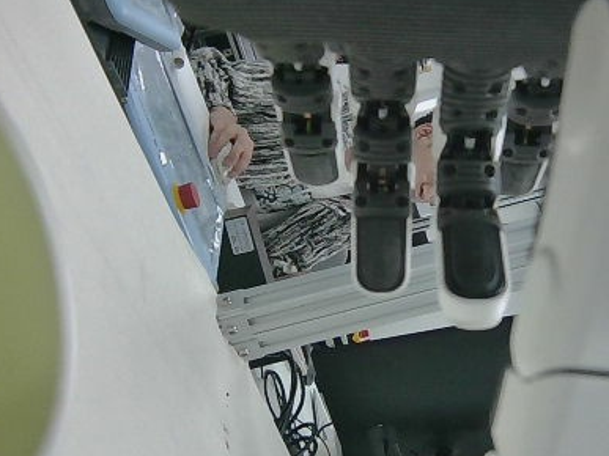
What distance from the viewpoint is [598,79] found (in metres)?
0.084

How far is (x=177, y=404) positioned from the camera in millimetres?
504

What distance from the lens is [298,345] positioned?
0.678 m

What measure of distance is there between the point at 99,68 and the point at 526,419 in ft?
1.568

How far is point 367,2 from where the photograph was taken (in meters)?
0.097

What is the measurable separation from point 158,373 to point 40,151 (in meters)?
0.164

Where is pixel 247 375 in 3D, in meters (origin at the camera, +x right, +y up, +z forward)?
(-0.055, -0.144, 0.721)

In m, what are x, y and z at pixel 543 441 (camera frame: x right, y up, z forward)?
(0.034, -0.030, 0.100)

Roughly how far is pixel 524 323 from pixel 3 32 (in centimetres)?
36.2

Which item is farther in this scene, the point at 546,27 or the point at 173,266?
the point at 173,266

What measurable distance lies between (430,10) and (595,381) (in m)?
0.055

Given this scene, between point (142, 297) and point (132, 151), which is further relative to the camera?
point (132, 151)

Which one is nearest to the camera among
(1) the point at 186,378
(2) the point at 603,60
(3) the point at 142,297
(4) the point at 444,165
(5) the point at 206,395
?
(2) the point at 603,60

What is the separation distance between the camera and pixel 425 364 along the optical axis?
1085mm

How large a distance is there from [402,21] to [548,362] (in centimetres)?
5.1

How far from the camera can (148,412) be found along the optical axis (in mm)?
449

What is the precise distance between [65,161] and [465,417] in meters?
0.878

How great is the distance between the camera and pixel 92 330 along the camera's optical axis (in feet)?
1.319

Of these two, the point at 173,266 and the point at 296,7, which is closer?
the point at 296,7

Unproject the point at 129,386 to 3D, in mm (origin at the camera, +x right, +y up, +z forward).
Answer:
(-100, -92, 433)

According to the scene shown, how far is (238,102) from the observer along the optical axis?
1.627 m

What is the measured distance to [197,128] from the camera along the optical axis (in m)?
1.231

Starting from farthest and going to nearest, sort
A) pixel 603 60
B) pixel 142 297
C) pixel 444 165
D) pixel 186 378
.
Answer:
pixel 186 378 → pixel 142 297 → pixel 444 165 → pixel 603 60
